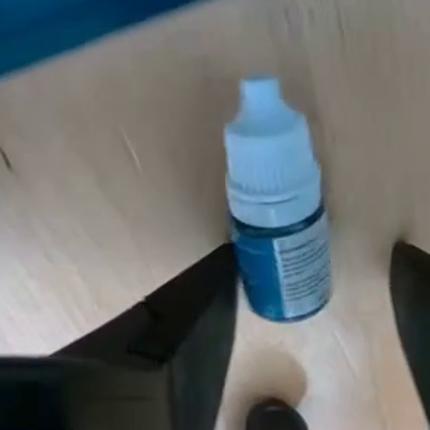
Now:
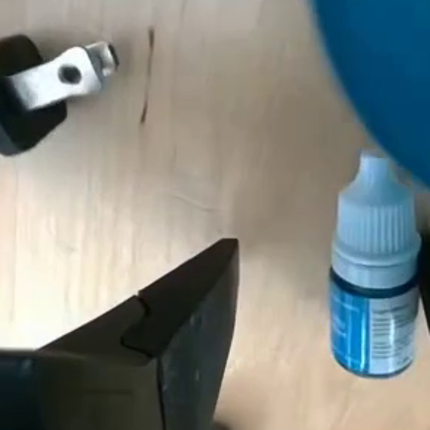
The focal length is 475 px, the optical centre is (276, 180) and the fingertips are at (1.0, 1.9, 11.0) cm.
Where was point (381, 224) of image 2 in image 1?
[277, 156]
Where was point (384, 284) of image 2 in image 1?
[288, 220]
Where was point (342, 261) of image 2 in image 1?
[241, 203]
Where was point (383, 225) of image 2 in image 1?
[281, 157]
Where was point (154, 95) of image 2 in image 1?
[3, 140]
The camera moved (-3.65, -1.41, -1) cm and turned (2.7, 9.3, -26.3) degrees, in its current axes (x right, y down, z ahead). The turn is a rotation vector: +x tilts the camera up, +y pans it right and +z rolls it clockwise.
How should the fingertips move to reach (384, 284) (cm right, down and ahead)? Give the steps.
Match in image 1: (288, 220)
Lens distortion: small
Corrected for the turn = (288, 220) rotated by (-2.7, -9.3, 26.3) degrees = (189, 226)
Parallax in x = 189 − 384 = -195 px
Pixels from centre = 189 − 276 = -87 px
Depth = (focal length × move right − pixels from centre × move ahead) ÷ parallax = (475 × (-3.65) − (-87) × (-1)) ÷ (-195) = (-1733.75 − 87) ÷ (-195) = -1820.75 ÷ (-195) = 9.3 cm
Right of the camera = (x − centre x) × depth ÷ focal length = (384 − 276) × 9.3 ÷ 475 = 2.1 cm
Down from the camera = (y − centre y) × depth ÷ focal length = (284 − 180) × 9.3 ÷ 475 = 2.0 cm
From the fingertips = (right, down, depth) − fingertips = (2.1, 2.0, 9.3) − (1.0, 1.9, 11.0) = (1.1, 0.1, -1.7) cm
Would closing now pinch that exact spot? yes
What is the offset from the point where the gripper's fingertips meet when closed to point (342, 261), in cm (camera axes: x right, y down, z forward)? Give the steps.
Match in image 1: (241, 203)
Lens distortion: small
Corrected for the turn = (241, 203) rotated by (-2.7, -9.3, 26.3) degrees = (152, 189)
Parallax in x = 152 − 342 = -190 px
Pixels from centre = 152 − 276 = -124 px
Depth = (focal length × move right − pixels from centre × move ahead) ÷ parallax = (475 × (-3.65) − (-124) × (-1)) ÷ (-190) = (-1733.75 − 124) ÷ (-190) = -1857.75 ÷ (-190) = 9.8 cm
Right of the camera = (x − centre x) × depth ÷ focal length = (342 − 276) × 9.8 ÷ 475 = 1.4 cm
Down from the camera = (y − centre y) × depth ÷ focal length = (261 − 180) × 9.8 ÷ 475 = 1.7 cm
From the fingertips = (right, down, depth) − fingertips = (1.4, 1.7, 9.8) − (1.0, 1.9, 11.0) = (0.4, -0.2, -1.2) cm
Would closing now pinch that exact spot? yes
